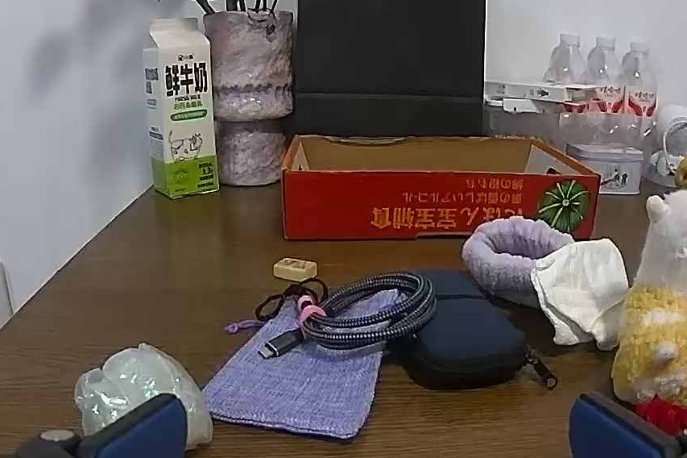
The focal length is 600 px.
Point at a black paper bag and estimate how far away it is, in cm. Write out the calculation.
Location: (390, 39)
Opposite edges: (294, 42), (485, 46)
Span in pixels = √((485 - 294)² + (46 - 42)²) = 191 px
True span ≈ 25.2 cm
Depth = focal length × true span / span in pixels = 600 × 25.2 / 191 = 79.2 cm
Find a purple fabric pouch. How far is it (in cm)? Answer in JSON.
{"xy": [302, 379], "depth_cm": 35.2}
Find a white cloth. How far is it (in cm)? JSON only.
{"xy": [582, 297], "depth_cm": 38.9}
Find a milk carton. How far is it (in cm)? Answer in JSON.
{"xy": [180, 115], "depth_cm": 72.2}
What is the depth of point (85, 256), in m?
0.55
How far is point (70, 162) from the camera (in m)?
0.89
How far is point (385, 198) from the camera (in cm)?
58.2
